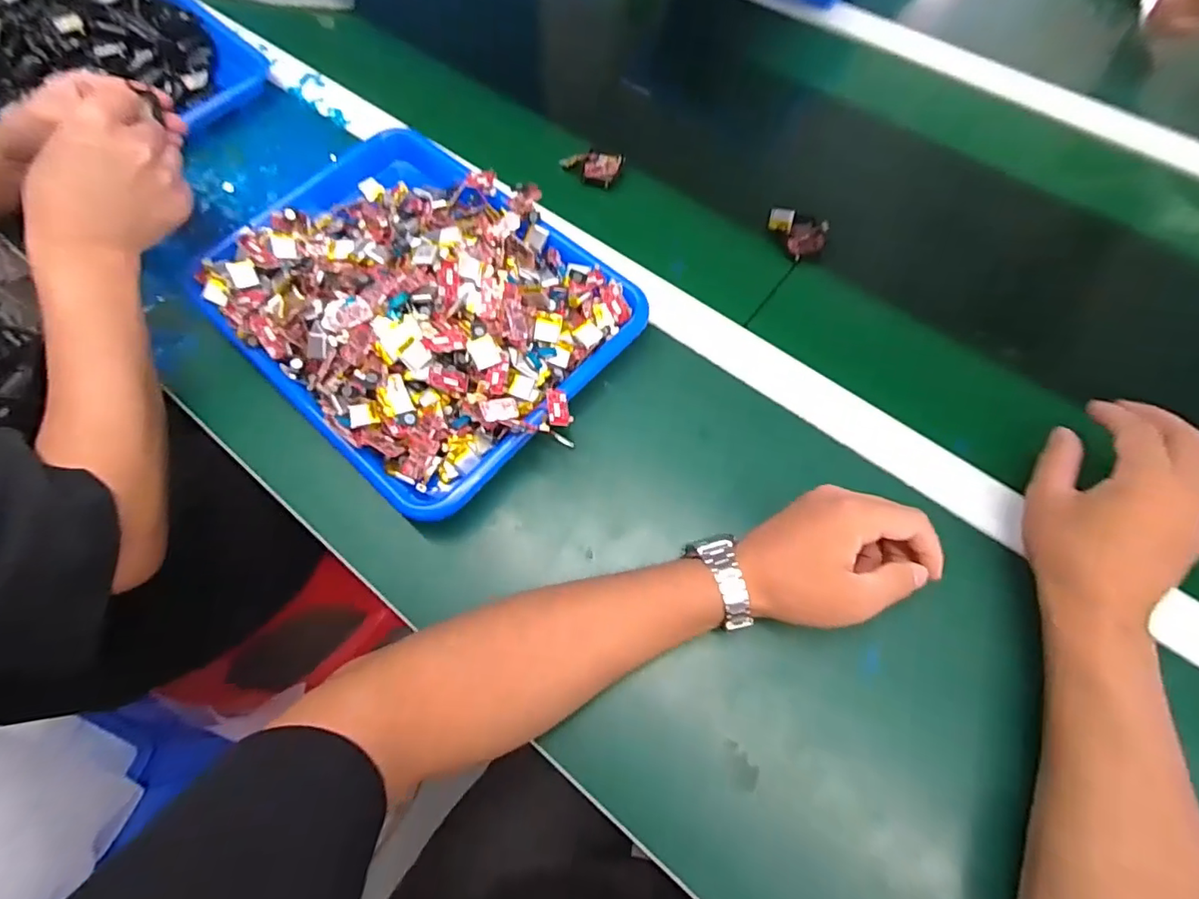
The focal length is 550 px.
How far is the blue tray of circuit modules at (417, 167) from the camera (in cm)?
44.9
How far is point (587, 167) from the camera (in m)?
0.538
